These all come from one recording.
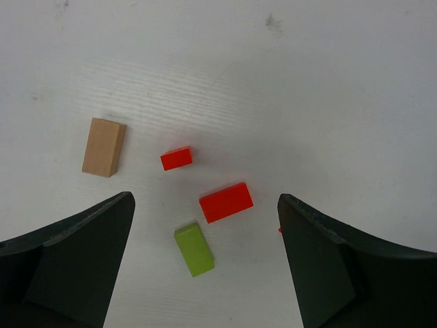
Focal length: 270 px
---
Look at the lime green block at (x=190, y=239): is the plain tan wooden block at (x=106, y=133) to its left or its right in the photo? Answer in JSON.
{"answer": "left"}
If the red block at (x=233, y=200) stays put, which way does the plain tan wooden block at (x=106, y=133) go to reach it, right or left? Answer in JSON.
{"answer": "right"}
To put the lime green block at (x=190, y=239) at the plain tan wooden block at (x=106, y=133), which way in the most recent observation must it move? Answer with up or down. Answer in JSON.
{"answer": "up"}
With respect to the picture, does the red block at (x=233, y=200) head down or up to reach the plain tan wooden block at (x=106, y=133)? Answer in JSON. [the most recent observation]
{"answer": "up"}
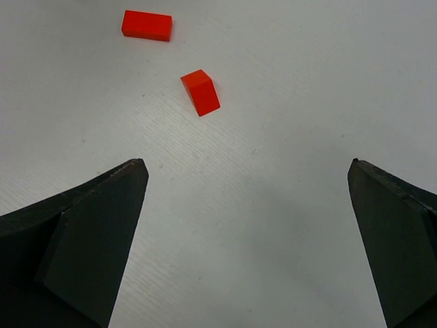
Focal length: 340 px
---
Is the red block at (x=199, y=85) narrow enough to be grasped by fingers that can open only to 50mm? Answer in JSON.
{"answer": true}
